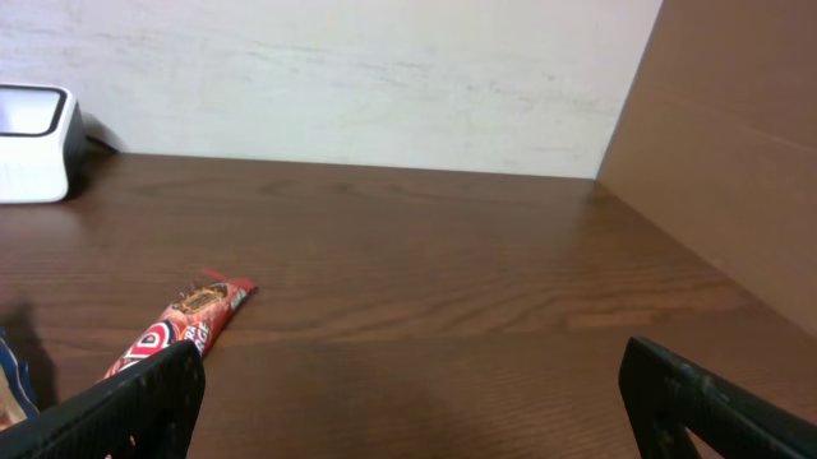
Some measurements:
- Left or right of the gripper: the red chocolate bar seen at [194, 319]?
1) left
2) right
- 1)
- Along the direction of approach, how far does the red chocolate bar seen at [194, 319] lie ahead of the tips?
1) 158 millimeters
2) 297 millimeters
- 1)
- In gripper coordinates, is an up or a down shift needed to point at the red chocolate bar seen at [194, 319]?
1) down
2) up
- 1)
